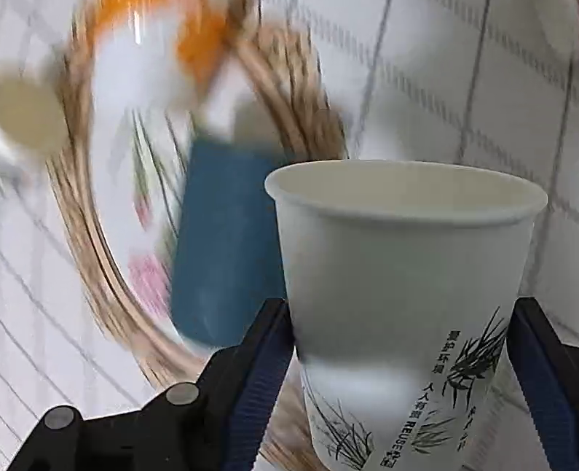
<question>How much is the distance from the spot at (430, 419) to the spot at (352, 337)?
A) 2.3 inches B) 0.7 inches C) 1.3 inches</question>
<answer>C) 1.3 inches</answer>
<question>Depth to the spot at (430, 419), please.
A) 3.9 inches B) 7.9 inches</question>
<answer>A) 3.9 inches</answer>
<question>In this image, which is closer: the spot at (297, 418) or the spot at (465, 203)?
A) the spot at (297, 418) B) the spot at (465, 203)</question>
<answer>B) the spot at (465, 203)</answer>
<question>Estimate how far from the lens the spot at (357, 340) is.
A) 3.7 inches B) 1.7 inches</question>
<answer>A) 3.7 inches</answer>
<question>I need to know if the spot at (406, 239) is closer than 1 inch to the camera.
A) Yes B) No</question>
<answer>B) No</answer>
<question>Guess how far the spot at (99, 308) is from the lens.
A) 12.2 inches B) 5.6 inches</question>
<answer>A) 12.2 inches</answer>
